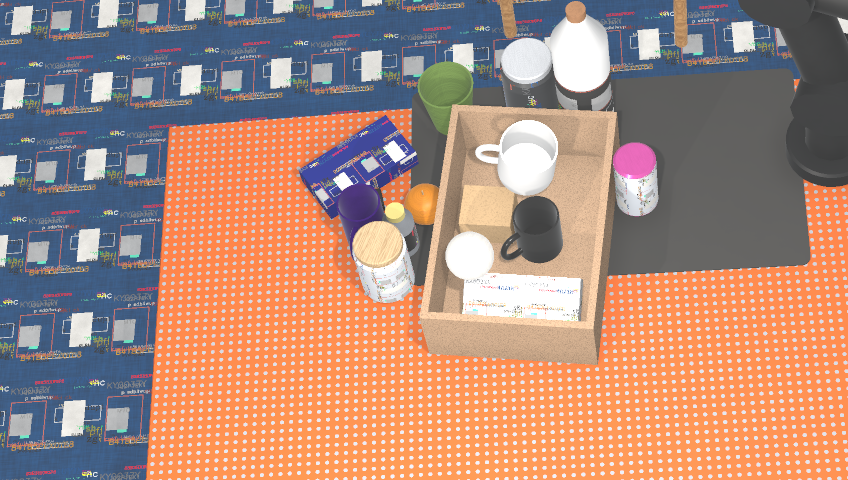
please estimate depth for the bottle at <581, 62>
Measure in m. 3.12
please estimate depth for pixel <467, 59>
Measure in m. 4.58
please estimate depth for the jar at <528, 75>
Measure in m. 3.23
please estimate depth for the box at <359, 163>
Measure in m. 3.31
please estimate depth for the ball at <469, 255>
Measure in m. 3.08
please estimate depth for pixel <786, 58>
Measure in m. 4.48
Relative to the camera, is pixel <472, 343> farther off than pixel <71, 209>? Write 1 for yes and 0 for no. 0
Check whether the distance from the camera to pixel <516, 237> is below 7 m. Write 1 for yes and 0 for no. 1
